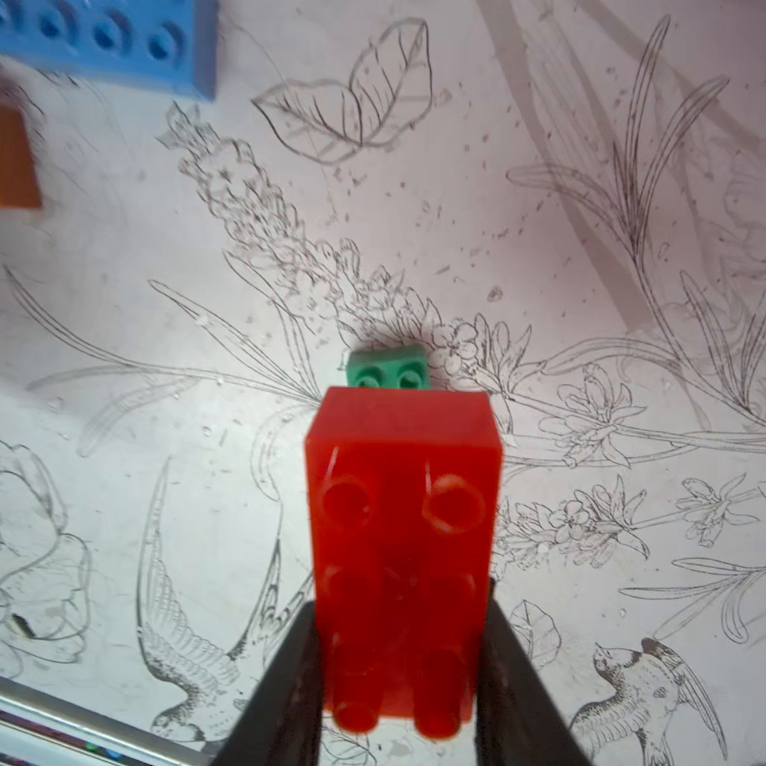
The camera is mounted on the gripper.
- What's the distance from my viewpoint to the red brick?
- 7.2 centimeters
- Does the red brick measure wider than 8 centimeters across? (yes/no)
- no
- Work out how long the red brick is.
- 6.0 centimeters
